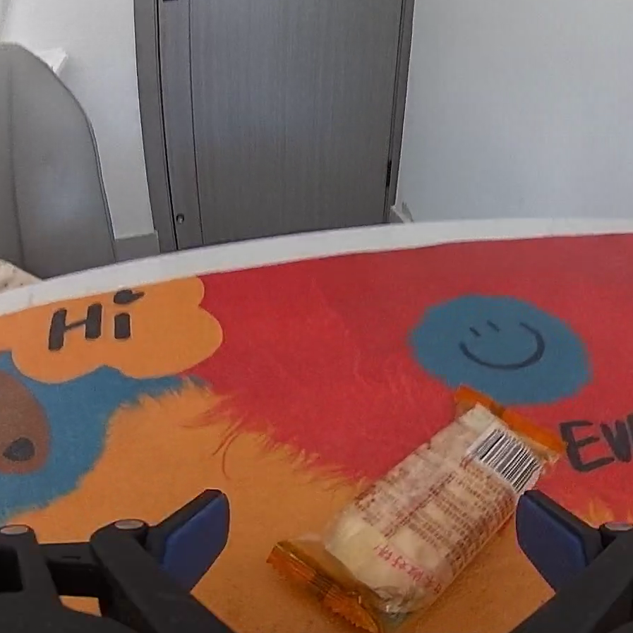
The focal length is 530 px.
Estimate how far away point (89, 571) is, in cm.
8.4
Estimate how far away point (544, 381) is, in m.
0.24
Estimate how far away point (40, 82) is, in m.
0.52
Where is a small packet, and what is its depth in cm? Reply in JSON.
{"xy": [396, 547], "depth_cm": 14.5}
